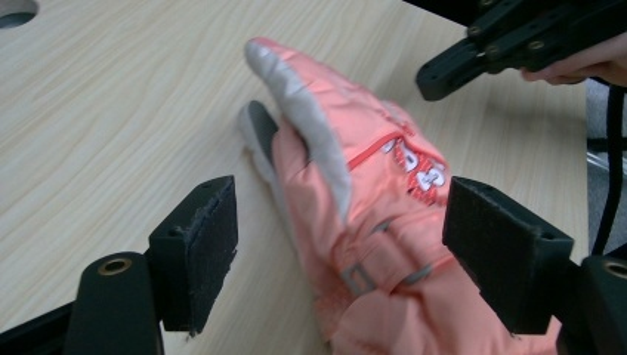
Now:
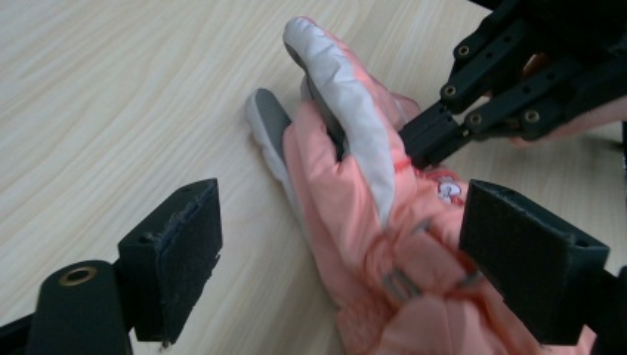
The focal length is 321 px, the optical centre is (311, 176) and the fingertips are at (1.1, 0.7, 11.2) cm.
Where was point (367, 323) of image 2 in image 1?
[341, 310]
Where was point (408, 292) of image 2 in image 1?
[365, 286]
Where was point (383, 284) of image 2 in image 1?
[347, 278]
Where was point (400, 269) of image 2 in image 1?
[359, 265]
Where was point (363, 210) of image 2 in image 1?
[326, 210]
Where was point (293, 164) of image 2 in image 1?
[279, 167]
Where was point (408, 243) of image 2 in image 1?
[367, 240]
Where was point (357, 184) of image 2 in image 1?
[318, 186]
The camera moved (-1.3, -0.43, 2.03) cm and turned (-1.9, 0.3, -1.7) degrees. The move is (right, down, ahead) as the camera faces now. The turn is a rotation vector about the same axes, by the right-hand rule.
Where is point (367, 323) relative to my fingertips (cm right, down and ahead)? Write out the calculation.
In image 1: (341, 310)
Lens distortion: small
Corrected for the turn = (341, 310) rotated by (1.9, -0.3, 1.7) degrees = (335, 298)
Shift in x = 335 − 367 = -32 px
Pixels from centre = 335 − 311 = 24 px
Depth = (focal length × move right − pixels from centre × move ahead) ÷ shift = (321 × (-1.3) − 24 × 2.03) ÷ (-32) = (-417.3 − 48.72) ÷ (-32) = -466.02 ÷ (-32) = 14.6 cm
Right of the camera = (x − centre x) × depth ÷ focal length = (367 − 311) × 14.6 ÷ 321 = 2.5 cm
Down from the camera = (y − centre y) × depth ÷ focal length = (323 − 176) × 14.6 ÷ 321 = 6.7 cm
Offset = (right, down, depth) − fingertips = (2.5, 6.7, 14.6) − (1.1, 0.7, 11.2) = (1.4, 6.0, 3.4) cm
Between the fingers? no
